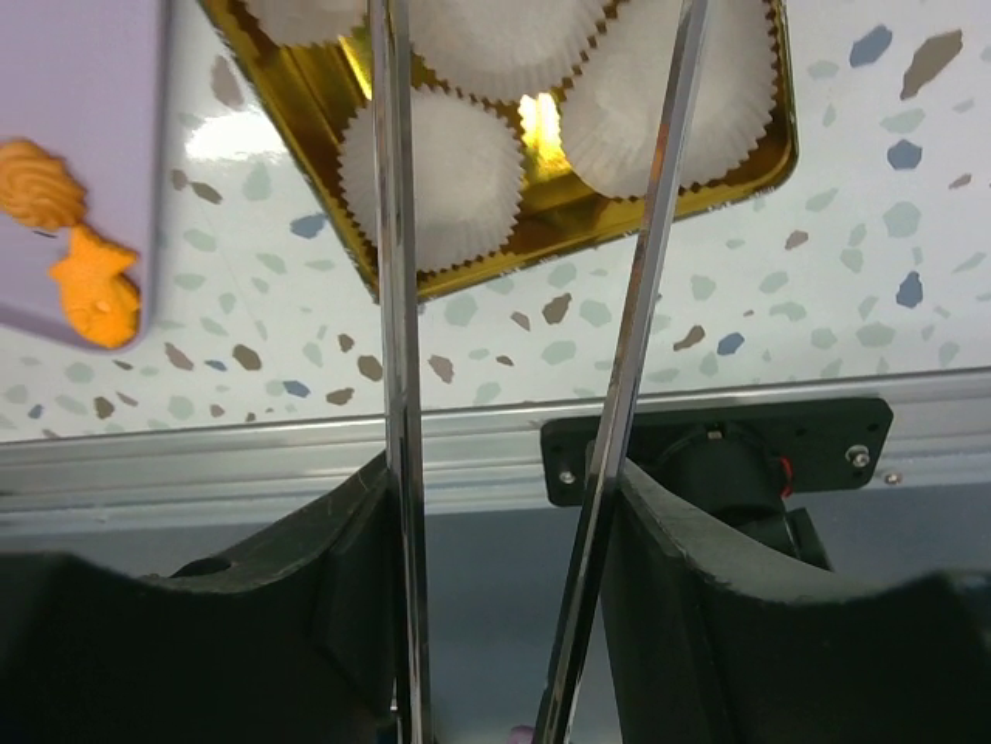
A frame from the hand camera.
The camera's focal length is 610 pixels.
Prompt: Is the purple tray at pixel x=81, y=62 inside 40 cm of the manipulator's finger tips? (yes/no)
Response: yes

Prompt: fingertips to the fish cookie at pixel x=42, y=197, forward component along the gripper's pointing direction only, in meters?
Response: about 0.153 m

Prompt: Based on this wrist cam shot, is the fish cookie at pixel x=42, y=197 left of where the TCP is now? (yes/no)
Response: yes

